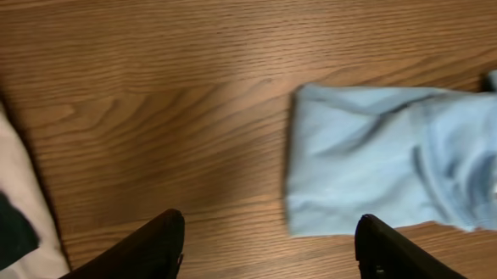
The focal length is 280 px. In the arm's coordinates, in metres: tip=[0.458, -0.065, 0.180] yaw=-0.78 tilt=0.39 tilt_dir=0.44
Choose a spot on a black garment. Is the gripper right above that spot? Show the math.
Black garment: at (19, 240)
Going straight down, the gripper lands at: (245, 143)
Gap right in the picture ~ -0.196 m
Gap up in the picture ~ -0.080 m
Picture right, in the arm's axes = (cos(yaw), sin(yaw)) = (cos(-0.78), sin(-0.78)) = (0.711, -0.703)
Picture up, in the arm's axes = (-sin(yaw), cos(yaw)) = (0.703, 0.711)
Move = gap right * picture right + gap up * picture up = -0.196 * (0.711, -0.703) + (-0.080) * (0.703, 0.711) = (-0.196, 0.081) m
Goal = tip + move = (0.458, -0.065) + (-0.196, 0.081) = (0.262, 0.016) m
Distance to move = sqrt((-0.196)**2 + 0.081**2) = 0.212 m
Lined up (within 0.02 m)? 0.212 >= 0.02, so no
